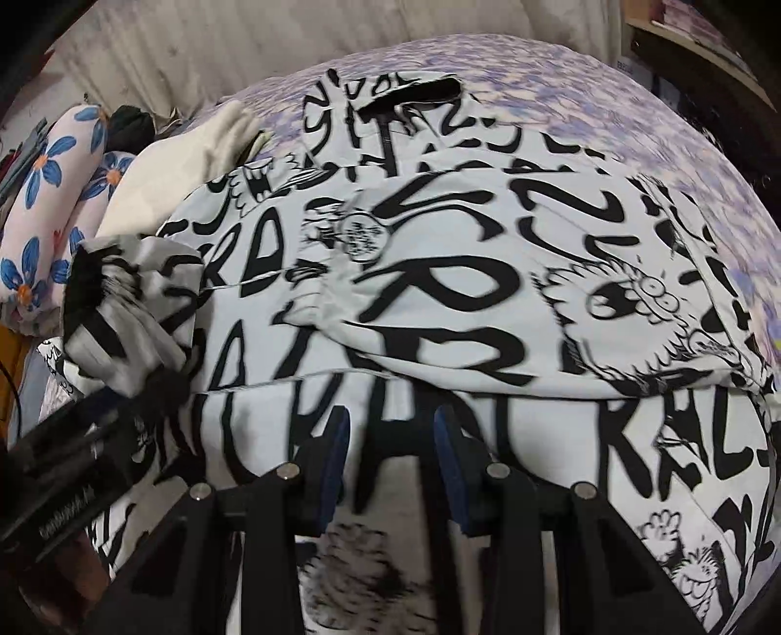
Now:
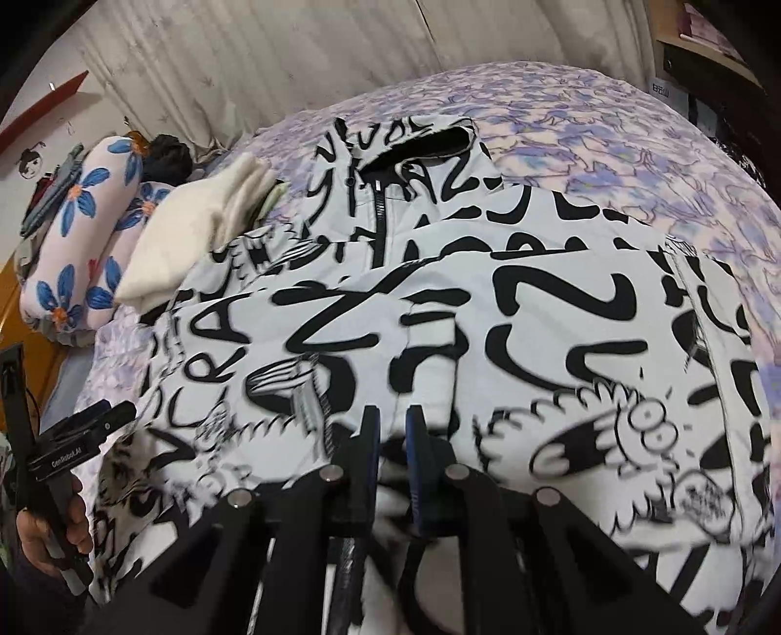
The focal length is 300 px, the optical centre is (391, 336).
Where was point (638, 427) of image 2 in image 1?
[649, 293]
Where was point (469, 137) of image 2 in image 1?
[460, 87]
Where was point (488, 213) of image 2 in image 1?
[488, 144]
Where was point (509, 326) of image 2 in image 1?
[532, 217]
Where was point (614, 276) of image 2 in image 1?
[604, 193]
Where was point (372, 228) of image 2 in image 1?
[380, 155]
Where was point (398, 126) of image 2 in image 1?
[384, 80]
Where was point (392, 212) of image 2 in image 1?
[397, 142]
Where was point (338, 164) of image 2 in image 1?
[334, 107]
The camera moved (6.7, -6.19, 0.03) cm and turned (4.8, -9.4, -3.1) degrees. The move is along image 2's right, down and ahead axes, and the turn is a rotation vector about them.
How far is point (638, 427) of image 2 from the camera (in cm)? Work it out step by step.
Same point in image 1: (649, 293)
Lens distortion: too large to triangulate
Estimated depth ≈ 12.4 cm
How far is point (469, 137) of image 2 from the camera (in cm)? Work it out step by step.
Same point in image 1: (460, 87)
Lens distortion: too large to triangulate
Estimated depth ≈ 30.4 cm
